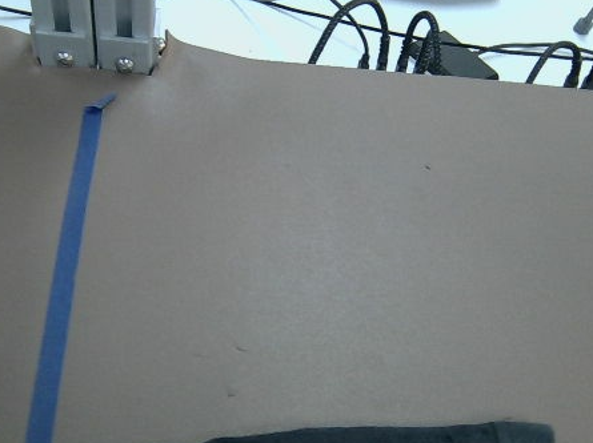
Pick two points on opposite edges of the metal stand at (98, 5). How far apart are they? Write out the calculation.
True size ≈ 6.1 cm
Opposite edges: (32, 5), (153, 5)
Size in the image = 153 − 32 = 121 px
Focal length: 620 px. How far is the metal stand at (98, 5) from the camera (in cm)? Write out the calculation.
Depth = focal length × true size ÷ size in the image = 620 × 6.1 ÷ 121 = 31.3 cm
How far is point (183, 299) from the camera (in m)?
0.277
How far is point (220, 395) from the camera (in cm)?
25.5
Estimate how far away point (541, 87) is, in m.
0.397
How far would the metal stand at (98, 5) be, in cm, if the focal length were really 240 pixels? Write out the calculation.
Depth = focal length × true size ÷ size in the image = 240 × 6.1 ÷ 121 = 12.1 cm
